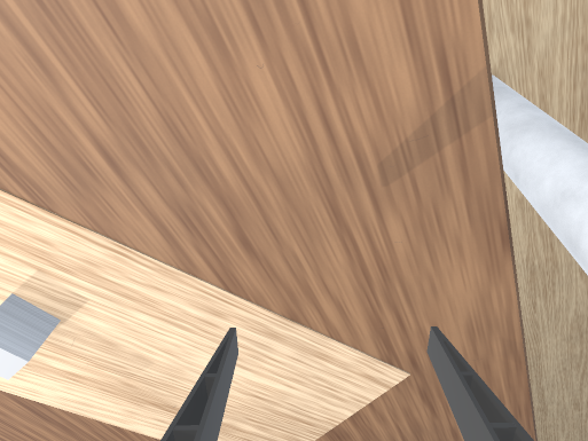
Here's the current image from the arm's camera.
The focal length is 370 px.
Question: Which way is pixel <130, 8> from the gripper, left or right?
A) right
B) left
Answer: B

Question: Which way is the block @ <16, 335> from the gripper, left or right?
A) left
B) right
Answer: A

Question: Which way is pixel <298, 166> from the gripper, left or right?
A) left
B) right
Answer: A

